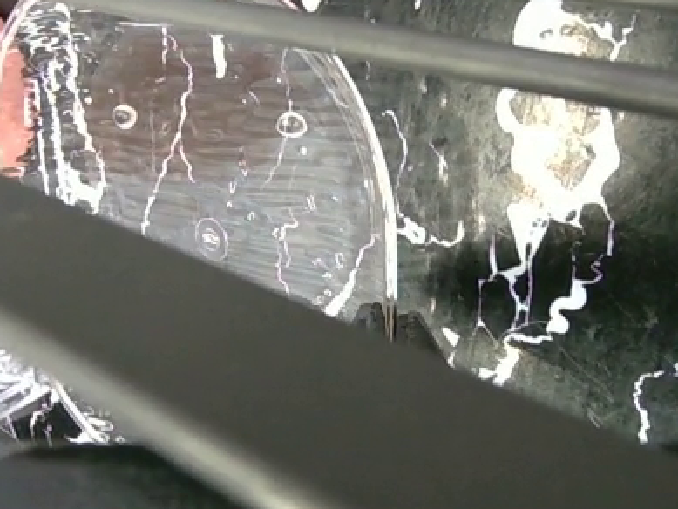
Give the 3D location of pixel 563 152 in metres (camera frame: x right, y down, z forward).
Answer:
(0.044, -0.020, 0.129)

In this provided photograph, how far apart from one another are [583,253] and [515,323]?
0.075 ft

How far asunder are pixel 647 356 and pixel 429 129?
65 mm

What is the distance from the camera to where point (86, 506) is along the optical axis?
0.033 m

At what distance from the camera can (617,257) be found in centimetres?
12.8

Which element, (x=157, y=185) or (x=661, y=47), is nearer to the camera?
(x=661, y=47)

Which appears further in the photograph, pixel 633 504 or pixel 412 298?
pixel 412 298

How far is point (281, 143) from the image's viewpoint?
171 millimetres

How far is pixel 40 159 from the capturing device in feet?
0.768

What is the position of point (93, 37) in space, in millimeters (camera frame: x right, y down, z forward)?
(-70, -62, 201)

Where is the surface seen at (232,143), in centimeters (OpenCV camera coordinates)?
(-2.7, -2.9, 18.1)

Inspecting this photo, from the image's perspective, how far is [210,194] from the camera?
0.192m

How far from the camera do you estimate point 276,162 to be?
6.86 inches

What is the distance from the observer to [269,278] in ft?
0.616

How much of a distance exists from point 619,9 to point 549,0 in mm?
13

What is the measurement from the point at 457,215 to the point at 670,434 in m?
0.062

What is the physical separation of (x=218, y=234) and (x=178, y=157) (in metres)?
0.024

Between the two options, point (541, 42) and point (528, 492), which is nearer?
point (528, 492)

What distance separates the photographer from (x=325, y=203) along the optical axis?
169 millimetres

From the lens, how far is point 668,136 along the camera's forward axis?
117mm

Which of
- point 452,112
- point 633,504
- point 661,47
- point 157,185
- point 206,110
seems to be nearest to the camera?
point 633,504

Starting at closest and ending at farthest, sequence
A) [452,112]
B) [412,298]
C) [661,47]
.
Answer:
[661,47] < [452,112] < [412,298]
